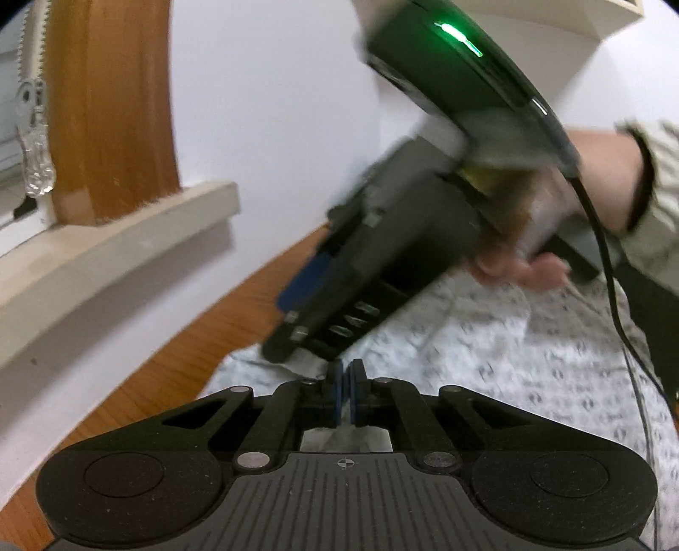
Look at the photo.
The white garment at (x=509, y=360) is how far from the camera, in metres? I'd say 0.197 m.
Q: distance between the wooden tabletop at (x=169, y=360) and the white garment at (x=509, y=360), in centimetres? My estimate is 25.3 cm.
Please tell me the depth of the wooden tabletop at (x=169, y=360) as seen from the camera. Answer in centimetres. The depth is 21.9 cm.
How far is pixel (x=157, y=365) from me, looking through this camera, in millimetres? Roughly 213 mm.
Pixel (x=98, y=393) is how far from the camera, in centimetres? I'd estimate 17.0 cm.
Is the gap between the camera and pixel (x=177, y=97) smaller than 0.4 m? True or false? True
